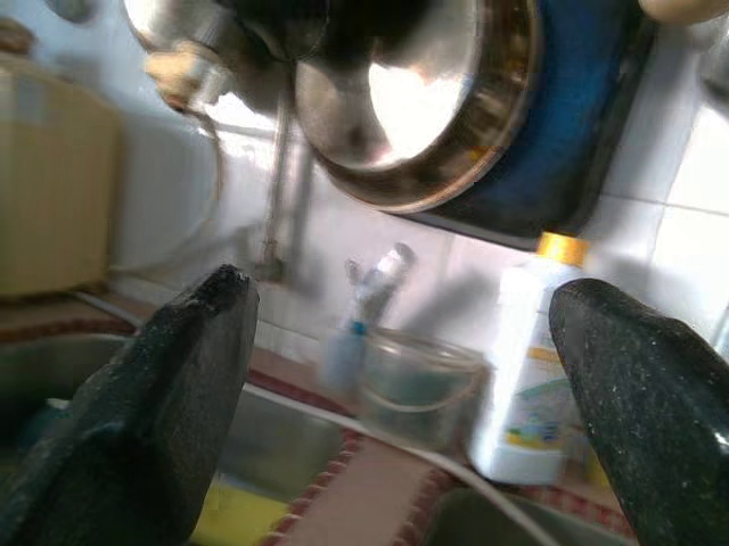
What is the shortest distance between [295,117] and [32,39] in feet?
1.382

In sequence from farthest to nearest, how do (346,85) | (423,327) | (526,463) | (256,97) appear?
(256,97) → (423,327) → (346,85) → (526,463)

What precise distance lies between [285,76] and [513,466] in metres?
0.476

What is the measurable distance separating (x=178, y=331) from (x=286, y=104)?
51.9cm

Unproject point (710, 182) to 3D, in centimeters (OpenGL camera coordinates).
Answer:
(31.6, 7.6, -41.6)

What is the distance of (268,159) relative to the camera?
1.931 ft

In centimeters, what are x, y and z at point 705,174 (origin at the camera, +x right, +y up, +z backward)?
(31.2, 8.4, -41.7)

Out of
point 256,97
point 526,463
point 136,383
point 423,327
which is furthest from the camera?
point 256,97

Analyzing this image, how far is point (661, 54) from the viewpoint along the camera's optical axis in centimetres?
42.0

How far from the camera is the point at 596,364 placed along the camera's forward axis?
0.084 m

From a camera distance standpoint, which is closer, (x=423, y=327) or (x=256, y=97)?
(x=423, y=327)

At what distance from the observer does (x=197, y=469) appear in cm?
6.8

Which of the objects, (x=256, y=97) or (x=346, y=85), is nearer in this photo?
(x=346, y=85)

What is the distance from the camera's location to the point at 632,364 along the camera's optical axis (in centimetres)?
7.2

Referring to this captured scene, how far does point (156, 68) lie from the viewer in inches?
15.48

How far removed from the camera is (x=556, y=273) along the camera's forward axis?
391 mm

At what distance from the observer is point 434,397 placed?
0.414 m

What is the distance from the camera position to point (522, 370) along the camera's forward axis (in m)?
0.391

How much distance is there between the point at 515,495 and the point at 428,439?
91 mm

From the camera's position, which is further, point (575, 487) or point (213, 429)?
point (575, 487)

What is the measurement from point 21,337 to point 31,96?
0.918 ft

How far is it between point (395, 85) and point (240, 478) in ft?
1.508

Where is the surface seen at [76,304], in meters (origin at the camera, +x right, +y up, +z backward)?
(-0.397, -0.053, -0.629)
